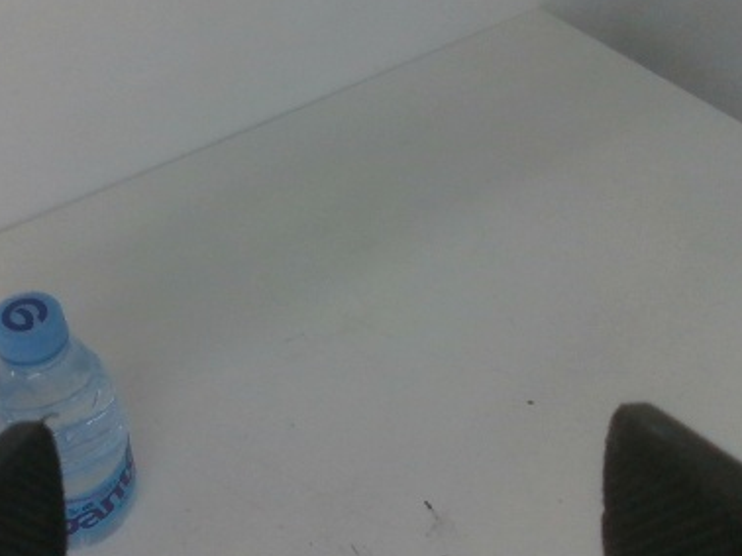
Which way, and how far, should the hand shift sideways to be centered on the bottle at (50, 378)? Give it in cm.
Left 11.7 centimeters

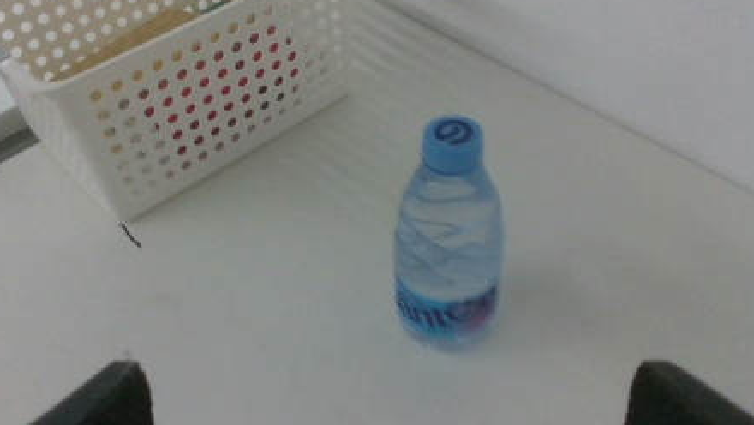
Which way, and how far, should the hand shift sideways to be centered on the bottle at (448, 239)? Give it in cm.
Right 4.7 centimeters

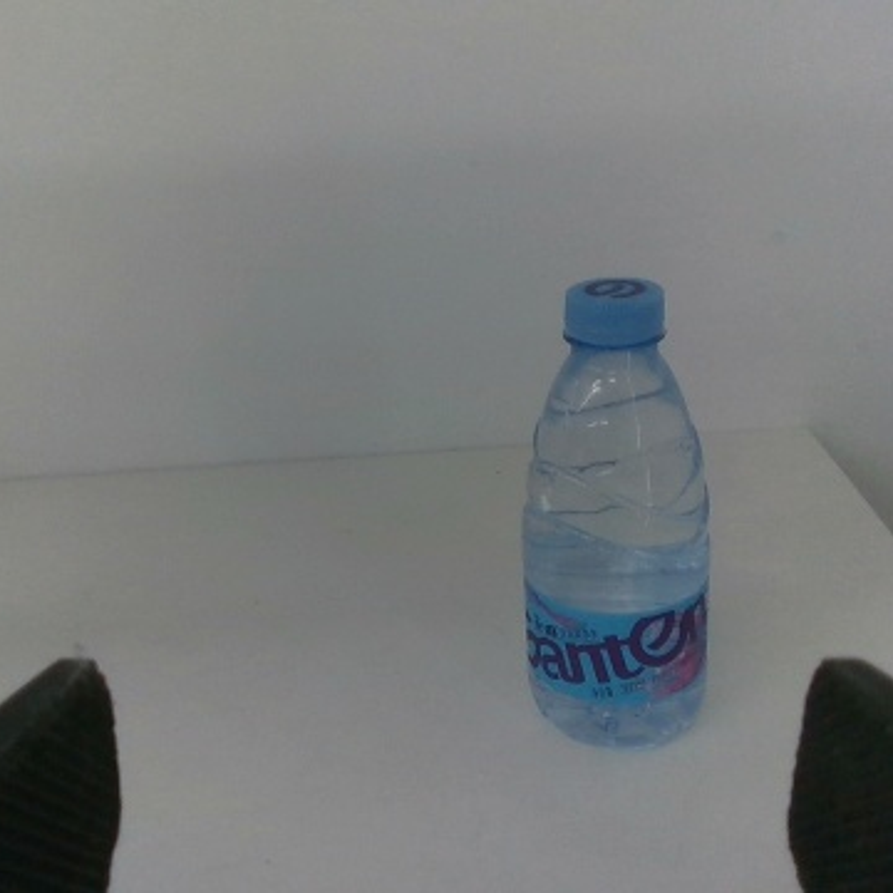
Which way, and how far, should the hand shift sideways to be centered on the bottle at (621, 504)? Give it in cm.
Right 6.6 centimeters

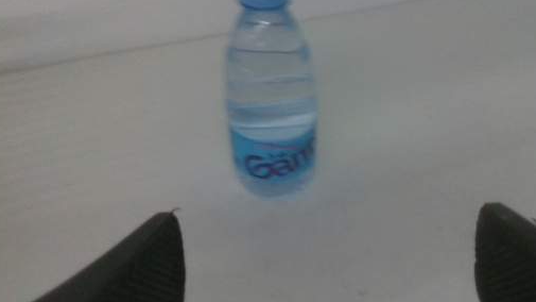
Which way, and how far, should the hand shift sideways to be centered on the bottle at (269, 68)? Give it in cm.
Left 3.1 centimeters

